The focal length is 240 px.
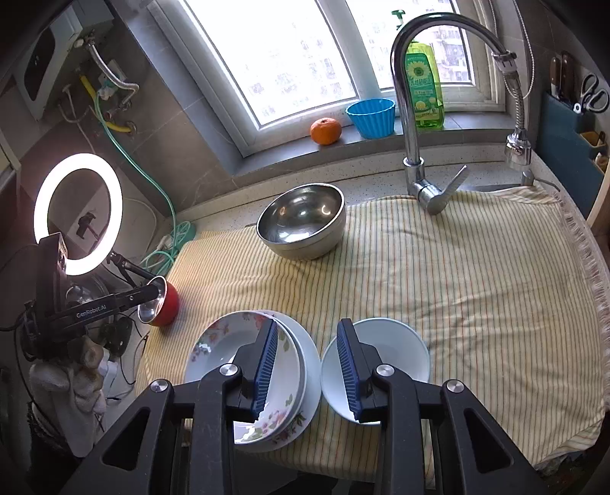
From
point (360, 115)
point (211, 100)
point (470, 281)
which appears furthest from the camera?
point (211, 100)

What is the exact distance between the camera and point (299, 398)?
0.736ft

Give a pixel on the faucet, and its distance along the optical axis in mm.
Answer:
(412, 126), 277 mm

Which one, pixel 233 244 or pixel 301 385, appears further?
pixel 233 244

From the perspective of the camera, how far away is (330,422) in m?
0.236

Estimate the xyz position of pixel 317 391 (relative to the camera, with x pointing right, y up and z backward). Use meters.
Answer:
(0.013, -0.144, -0.241)

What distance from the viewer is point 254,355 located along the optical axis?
89 mm

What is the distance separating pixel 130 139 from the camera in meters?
0.465

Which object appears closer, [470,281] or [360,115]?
[470,281]

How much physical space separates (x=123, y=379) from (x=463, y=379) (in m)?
0.740

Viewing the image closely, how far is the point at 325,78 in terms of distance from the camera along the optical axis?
460mm

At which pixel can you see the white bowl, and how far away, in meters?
(396, 342), 0.226 meters

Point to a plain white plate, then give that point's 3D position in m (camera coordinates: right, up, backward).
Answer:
(311, 365), at (0.006, -0.118, -0.258)

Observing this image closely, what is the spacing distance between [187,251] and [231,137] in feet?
1.152

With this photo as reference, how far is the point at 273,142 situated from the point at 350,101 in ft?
0.802

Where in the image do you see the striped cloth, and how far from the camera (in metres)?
(476,286), 0.256 metres

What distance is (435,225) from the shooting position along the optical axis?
0.331 metres

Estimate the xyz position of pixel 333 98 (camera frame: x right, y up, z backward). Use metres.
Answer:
(0.072, 0.437, -0.505)

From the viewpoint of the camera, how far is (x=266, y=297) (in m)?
0.379

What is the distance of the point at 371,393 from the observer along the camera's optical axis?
0.228 ft

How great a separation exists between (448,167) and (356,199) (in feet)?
0.791
